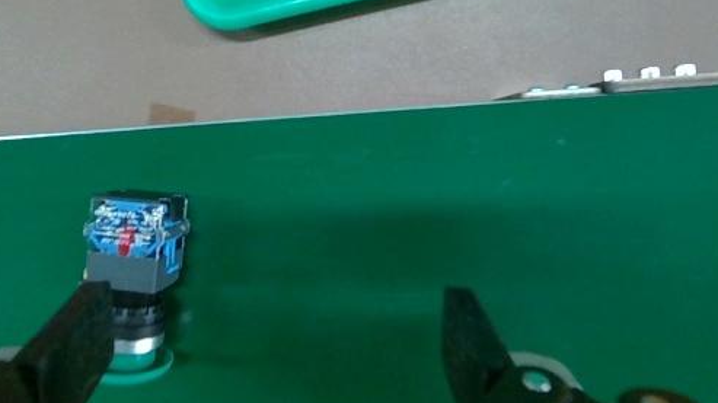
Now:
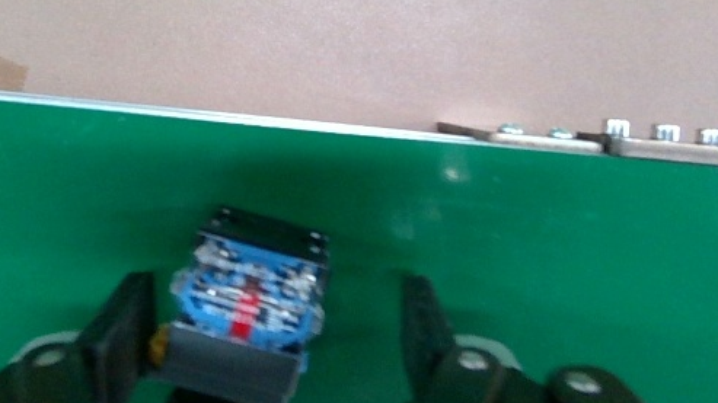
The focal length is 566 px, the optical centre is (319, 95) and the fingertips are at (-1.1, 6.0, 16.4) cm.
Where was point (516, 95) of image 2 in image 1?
[549, 70]
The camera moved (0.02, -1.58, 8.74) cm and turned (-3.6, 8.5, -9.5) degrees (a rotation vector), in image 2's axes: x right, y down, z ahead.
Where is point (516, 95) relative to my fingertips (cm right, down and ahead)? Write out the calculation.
Same point in image 1: (549, 70)
Lens distortion: small
Without the rotation = (549, 70) rotated by (3.6, -8.5, 9.5) degrees = (461, 66)
Disparity in x = 461 - 516 = -55 px
Pixels from centre = 461 - 319 = 142 px
Depth = (focal length · move right - pixels from centre · move ahead) / disparity = (566 · 0.02 - 142 · 8.74) / (-55) = (11.32 - 1241.08) / (-55) = -1229.76 / (-55) = 22.4 cm
Right of the camera = (x - centre x) · depth / focal length = (516 - 319) · 22.4 / 566 = 7.8 cm
Down from the camera = (y - centre y) · depth / focal length = (95 - 95) · 22.4 / 566 = 0.0 cm
From the fingertips = (right, down, depth) - fingertips = (7.8, 0.0, 22.4) - (-1.1, 6.0, 16.4) = (8.9, -6.0, 6.0) cm
Between the fingers? no
